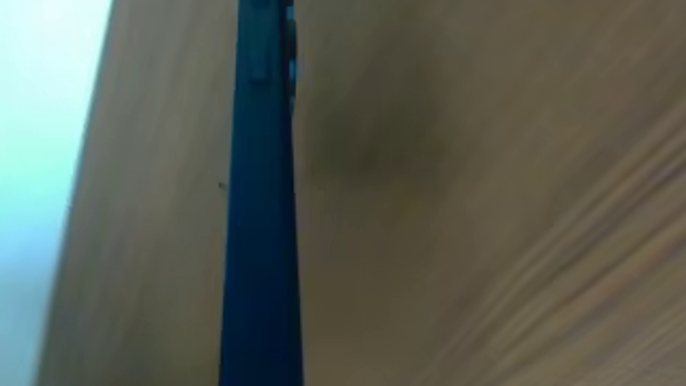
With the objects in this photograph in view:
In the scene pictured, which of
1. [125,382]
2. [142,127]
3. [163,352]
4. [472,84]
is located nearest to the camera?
[472,84]

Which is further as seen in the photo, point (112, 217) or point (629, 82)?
point (112, 217)

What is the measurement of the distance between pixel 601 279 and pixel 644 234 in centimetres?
2.7

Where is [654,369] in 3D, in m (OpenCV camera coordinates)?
(0.119, 0.068, 0.278)

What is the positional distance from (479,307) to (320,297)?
118mm

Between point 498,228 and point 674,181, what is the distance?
0.080 m

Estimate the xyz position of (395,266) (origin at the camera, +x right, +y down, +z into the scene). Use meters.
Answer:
(0.027, 0.039, 0.372)

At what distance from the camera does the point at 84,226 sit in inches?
27.31

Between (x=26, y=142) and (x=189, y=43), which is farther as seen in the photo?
(x=26, y=142)

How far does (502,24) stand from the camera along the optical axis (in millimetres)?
299

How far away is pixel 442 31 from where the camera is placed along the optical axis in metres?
0.322

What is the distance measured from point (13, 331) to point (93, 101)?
14.77 inches

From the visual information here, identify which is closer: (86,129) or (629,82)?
(629,82)

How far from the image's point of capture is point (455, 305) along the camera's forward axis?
346mm

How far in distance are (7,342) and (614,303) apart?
0.779m

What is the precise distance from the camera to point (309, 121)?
1.320 ft

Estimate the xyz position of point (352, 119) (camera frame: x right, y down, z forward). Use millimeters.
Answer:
(4, -39, 375)

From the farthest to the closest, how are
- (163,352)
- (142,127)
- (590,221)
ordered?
(163,352)
(142,127)
(590,221)

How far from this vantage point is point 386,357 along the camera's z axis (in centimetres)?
39.1

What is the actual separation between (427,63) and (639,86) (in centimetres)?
9.9

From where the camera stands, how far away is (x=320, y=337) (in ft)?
1.418

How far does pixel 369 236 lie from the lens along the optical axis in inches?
15.11

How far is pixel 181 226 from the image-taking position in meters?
0.540
